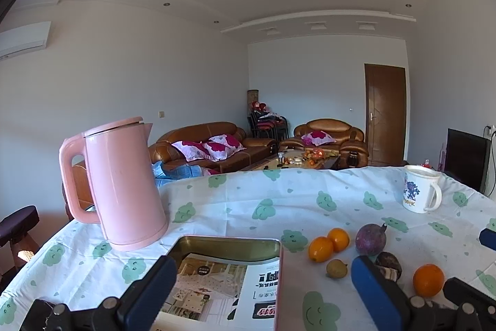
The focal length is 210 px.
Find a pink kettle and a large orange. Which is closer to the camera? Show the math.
Pink kettle: pixel (130, 214), depth ≈ 32.0 cm
Large orange: pixel (321, 248), depth ≈ 28.4 cm
Comparison: 28.4 < 32.0
Answer: large orange
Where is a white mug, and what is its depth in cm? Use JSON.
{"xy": [421, 187], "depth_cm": 37.9}
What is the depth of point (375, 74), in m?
3.306
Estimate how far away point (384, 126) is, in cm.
362.8
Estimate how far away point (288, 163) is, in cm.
209.0
